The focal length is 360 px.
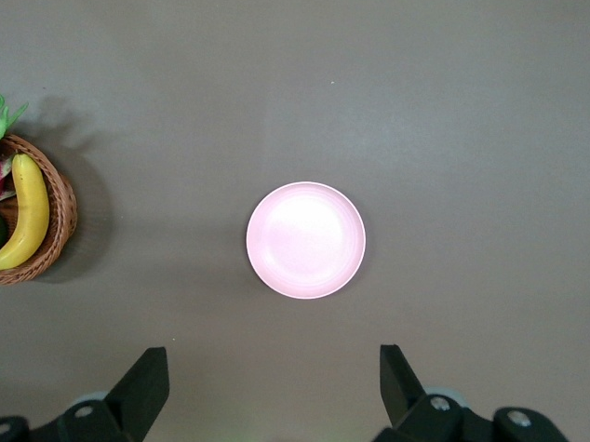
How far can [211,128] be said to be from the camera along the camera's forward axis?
60.0 centimetres

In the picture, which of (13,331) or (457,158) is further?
(13,331)

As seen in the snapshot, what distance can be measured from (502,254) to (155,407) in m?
0.622

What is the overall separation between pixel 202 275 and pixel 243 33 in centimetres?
41.1

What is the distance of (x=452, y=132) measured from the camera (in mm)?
584

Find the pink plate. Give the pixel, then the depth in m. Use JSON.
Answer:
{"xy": [307, 240], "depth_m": 0.612}

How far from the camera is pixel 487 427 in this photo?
9.9 cm

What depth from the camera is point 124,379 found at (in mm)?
124

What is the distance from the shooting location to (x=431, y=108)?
22.88 inches

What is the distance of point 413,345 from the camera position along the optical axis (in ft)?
2.077

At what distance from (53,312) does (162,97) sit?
1.431ft

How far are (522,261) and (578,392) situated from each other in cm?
26.4

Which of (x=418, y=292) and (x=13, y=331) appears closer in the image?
(x=418, y=292)

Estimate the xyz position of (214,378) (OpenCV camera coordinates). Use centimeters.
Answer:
(-14.8, 28.8, 65.7)

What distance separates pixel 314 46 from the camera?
576mm

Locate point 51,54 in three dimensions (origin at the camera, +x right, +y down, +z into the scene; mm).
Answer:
(-403, -276, 595)

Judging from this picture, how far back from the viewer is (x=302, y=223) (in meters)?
0.608

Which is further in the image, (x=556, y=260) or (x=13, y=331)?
(x=13, y=331)
